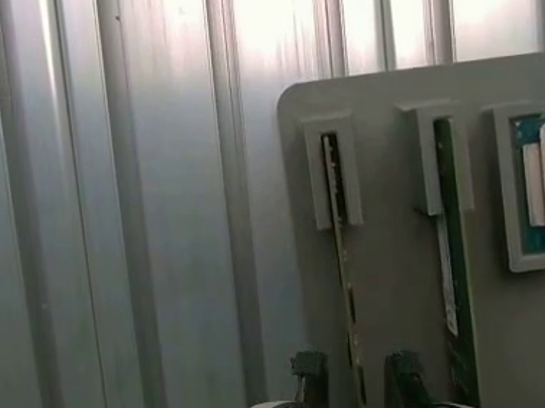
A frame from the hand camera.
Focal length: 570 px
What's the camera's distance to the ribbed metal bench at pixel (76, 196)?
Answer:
The ribbed metal bench at pixel (76, 196) has a depth from the camera of 21.7 cm.
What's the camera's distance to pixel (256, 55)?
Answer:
Pixel (256, 55) has a depth from the camera of 20.5 cm.
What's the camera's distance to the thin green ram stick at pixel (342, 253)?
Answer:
The thin green ram stick at pixel (342, 253) has a depth from the camera of 19.0 cm.
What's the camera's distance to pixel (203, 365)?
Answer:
Pixel (203, 365) has a depth from the camera of 21.8 cm.
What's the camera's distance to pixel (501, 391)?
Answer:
Pixel (501, 391) has a depth from the camera of 20.2 cm.
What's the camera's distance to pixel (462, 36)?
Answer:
Pixel (462, 36) has a depth from the camera of 19.8 cm.
